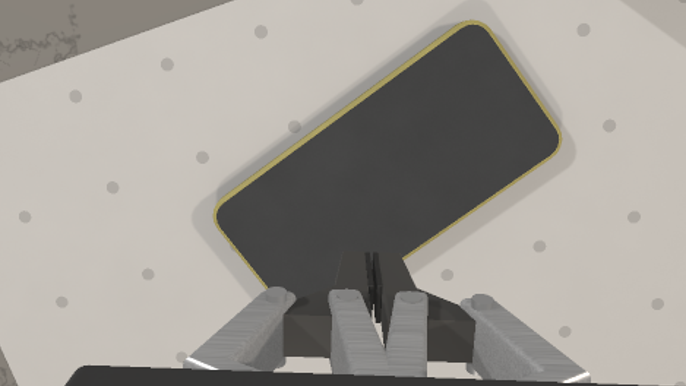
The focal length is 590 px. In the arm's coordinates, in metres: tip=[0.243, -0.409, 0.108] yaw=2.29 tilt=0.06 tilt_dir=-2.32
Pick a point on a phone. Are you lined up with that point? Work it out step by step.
Phone: pixel (392, 164)
Spot straight below the gripper: (359, 170)
Offset right in the picture ~ 0.015 m
Offset up in the picture ~ 0.003 m
Picture right, in the arm's axes = (cos(yaw), sin(yaw)) = (cos(2.29), sin(2.29)) = (-0.659, 0.752)
Picture up, in the arm's axes = (-sin(yaw), cos(yaw)) = (-0.752, -0.659)
Move = offset right * picture right + offset up * picture up = 0.015 * (-0.659, 0.752) + 0.003 * (-0.752, -0.659) = (-0.012, 0.009) m
New position = tip + move = (0.243, -0.409) + (-0.012, 0.009) = (0.231, -0.400) m
Length of the move = sqrt((-0.012)**2 + 0.009**2) = 0.015 m
Lined up (within 0.02 m)? 0.015 < 0.02, so yes
